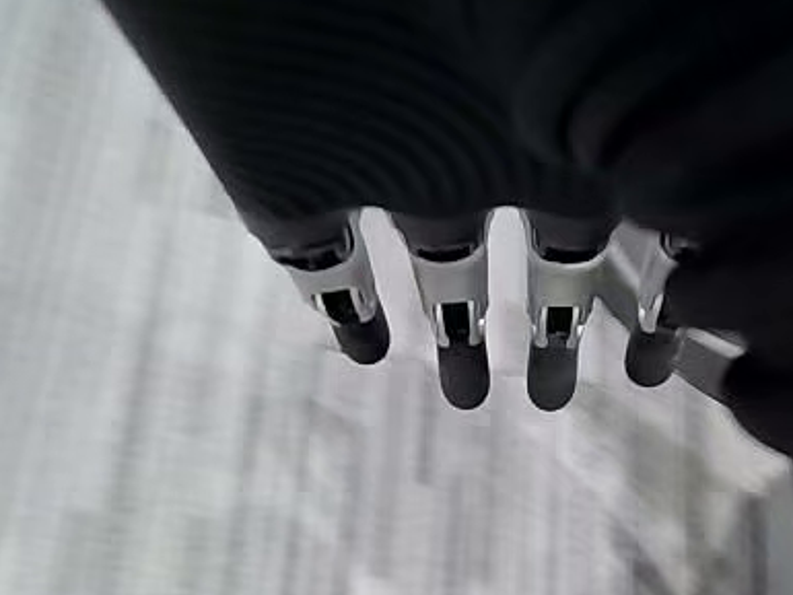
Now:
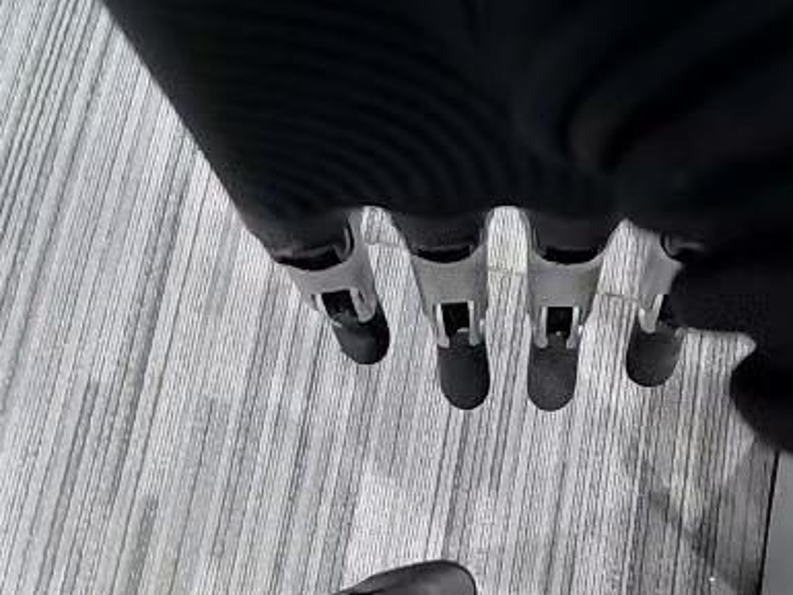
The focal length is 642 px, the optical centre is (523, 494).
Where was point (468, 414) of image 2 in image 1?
[456, 510]
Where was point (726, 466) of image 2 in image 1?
[715, 539]
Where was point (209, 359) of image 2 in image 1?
[196, 478]
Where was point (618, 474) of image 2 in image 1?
[607, 556]
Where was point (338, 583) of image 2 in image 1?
out of view
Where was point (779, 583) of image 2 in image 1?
out of view
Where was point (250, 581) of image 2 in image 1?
out of view
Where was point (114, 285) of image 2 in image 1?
[101, 414]
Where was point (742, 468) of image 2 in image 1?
[732, 540]
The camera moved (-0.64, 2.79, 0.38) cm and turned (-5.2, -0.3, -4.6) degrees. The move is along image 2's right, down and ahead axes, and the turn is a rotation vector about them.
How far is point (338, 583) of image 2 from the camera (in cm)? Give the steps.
In image 1: out of view, so can't triangulate
Depth ≈ 51.9 cm
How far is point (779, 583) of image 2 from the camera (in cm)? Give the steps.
In image 1: out of view, so can't triangulate
Depth ≈ 52.3 cm
